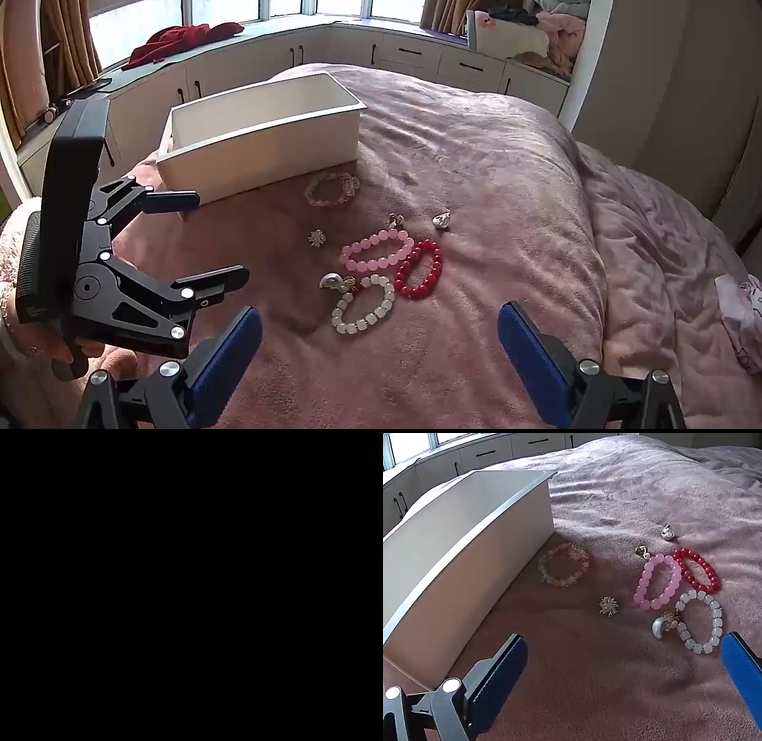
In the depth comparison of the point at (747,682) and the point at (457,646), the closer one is the point at (747,682).
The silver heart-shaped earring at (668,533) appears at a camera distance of 318 mm.
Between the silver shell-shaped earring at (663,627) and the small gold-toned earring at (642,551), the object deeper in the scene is the small gold-toned earring.
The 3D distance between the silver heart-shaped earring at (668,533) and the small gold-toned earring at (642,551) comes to 52 mm.
